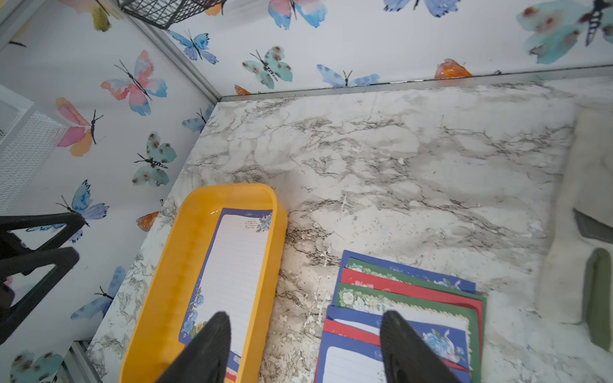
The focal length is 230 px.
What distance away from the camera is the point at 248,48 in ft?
1.73

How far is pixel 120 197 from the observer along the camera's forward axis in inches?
23.91

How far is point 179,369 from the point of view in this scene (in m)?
0.06

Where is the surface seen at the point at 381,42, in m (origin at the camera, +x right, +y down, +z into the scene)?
(0.131, -0.245, 0.418)

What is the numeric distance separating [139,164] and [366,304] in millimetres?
663

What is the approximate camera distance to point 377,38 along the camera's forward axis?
16.32 inches

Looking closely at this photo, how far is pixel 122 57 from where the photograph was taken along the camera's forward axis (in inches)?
22.08

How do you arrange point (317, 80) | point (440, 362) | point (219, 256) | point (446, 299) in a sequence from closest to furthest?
point (440, 362), point (446, 299), point (219, 256), point (317, 80)

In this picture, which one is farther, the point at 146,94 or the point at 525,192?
the point at 146,94

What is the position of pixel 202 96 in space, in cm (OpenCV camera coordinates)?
(-34.0, -29.0, 75.3)

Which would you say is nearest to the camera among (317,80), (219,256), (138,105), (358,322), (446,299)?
(446,299)

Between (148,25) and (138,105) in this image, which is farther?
(138,105)

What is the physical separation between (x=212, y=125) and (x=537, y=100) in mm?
703

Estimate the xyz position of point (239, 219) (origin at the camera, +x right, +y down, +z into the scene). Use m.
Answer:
(-0.139, 0.053, 0.480)

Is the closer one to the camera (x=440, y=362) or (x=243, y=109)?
(x=440, y=362)

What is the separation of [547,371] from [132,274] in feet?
2.48

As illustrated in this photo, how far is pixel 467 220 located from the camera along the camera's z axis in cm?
32.2

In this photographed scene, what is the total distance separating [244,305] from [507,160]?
44.9 centimetres

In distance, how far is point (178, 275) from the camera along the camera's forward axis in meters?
0.45

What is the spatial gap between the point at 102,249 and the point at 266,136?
1.664 feet

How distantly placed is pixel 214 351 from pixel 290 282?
32.5 centimetres

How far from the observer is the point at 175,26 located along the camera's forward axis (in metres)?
0.55

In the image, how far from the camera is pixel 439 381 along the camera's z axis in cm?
6.2
